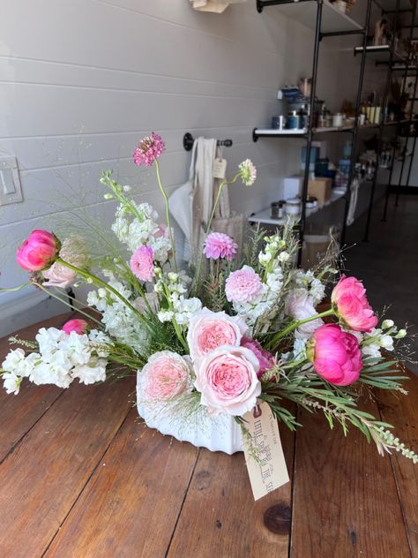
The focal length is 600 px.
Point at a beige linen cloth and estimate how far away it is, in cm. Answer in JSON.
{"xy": [202, 202], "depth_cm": 207.3}
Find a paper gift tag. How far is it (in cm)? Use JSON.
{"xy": [264, 451], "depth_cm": 87.6}
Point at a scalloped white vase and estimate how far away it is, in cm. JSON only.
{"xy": [193, 431], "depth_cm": 93.2}
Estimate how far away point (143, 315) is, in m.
0.918
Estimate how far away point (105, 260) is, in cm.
92.9
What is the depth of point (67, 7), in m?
1.463
